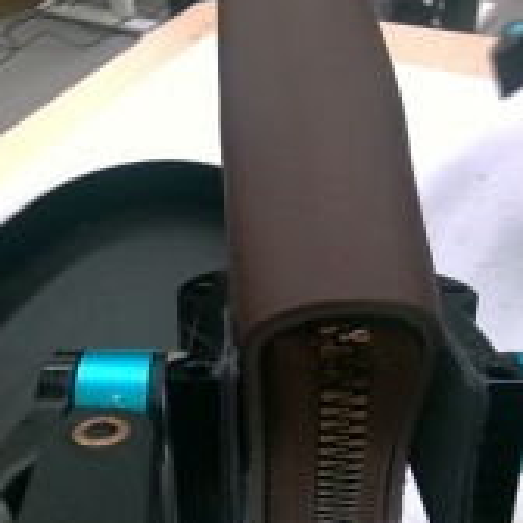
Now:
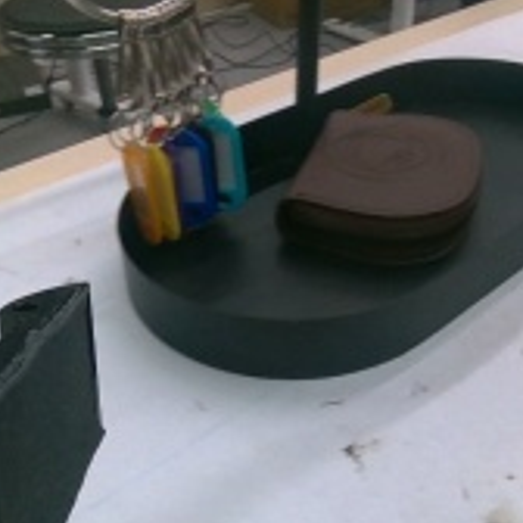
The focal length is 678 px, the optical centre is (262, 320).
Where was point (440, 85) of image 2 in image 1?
[103, 199]
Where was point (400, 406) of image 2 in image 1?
out of view
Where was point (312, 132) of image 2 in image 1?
out of view
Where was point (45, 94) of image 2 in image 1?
out of view
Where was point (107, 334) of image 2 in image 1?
out of view
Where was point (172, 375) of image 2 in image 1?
out of view
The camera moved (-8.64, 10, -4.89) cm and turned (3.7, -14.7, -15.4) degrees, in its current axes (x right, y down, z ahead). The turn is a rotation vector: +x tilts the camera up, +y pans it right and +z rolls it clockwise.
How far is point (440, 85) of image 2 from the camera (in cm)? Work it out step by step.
Match in image 1: (103, 199)
Lens distortion: small
Without the rotation = (103, 199) rotated by (-3.7, 14.7, 15.4) degrees = (309, 232)
Parallax in y = 232 − 85 = 147 px
Pixels from centre = 232 − 320 = -88 px
Depth = (focal length × move down − pixels from centre × move ahead) / parallax = (678 × 10 − (-88) × (-4.89)) / 147 = (6780 − 430.32) / 147 = 6349.68 / 147 = 43.2 cm
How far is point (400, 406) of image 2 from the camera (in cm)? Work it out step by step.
Match in image 1: out of view, so can't triangulate
Depth by eye ≈ 24.4 cm
